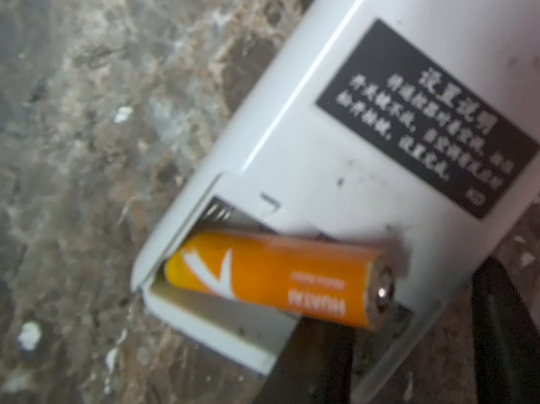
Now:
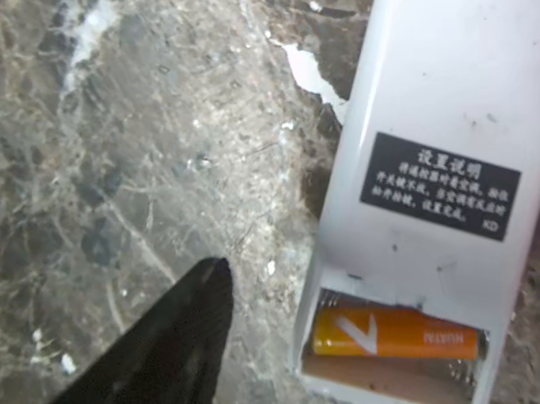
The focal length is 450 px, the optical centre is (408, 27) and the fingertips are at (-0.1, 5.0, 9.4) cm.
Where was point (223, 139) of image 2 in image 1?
out of view
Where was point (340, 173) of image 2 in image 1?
[298, 51]
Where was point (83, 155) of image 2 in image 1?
out of view
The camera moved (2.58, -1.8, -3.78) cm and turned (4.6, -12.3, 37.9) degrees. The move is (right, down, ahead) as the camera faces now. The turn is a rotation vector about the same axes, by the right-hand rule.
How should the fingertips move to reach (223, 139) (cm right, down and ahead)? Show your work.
In image 1: out of view, so can't triangulate
Estimated depth ≈ 12.8 cm
Right of the camera ≈ -5.3 cm
Down from the camera ≈ 3.0 cm
Offset = (right, down, depth) - fingertips = (-5.3, 3.0, 12.8) - (-0.1, 5.0, 9.4) = (-5.2, -2.0, 3.4) cm
Between the fingers? no
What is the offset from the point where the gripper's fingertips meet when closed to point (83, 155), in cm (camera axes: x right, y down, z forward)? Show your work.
In image 1: out of view, so can't triangulate
Estimated depth ≈ 12.7 cm
Right of the camera ≈ -9.2 cm
Down from the camera ≈ 3.4 cm
Offset = (right, down, depth) - fingertips = (-9.2, 3.4, 12.7) - (-0.1, 5.0, 9.4) = (-9.1, -1.6, 3.3) cm
Between the fingers? no
